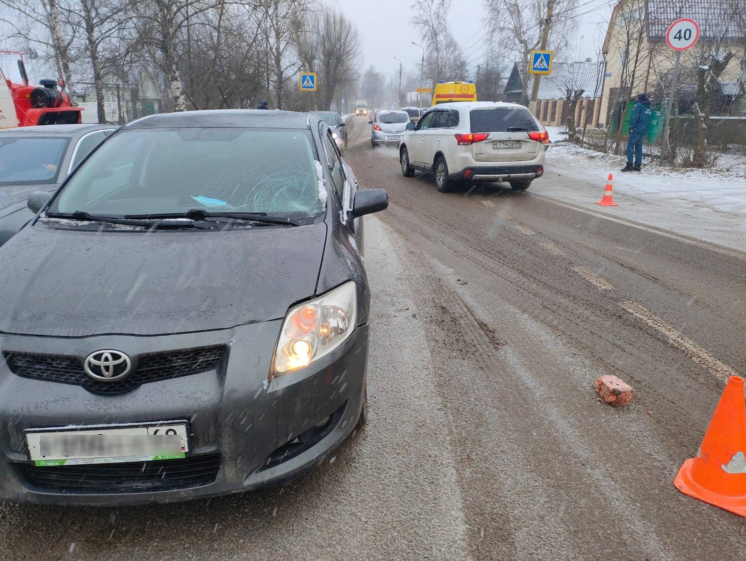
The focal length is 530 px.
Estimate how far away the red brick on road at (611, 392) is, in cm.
320.1
